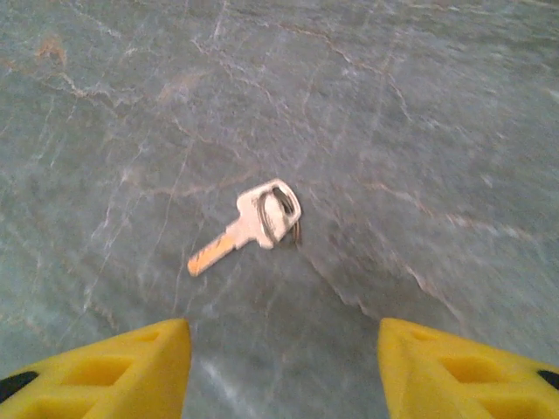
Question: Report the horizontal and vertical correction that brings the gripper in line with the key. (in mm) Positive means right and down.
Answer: -7, -7

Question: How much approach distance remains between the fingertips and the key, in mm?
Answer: 48

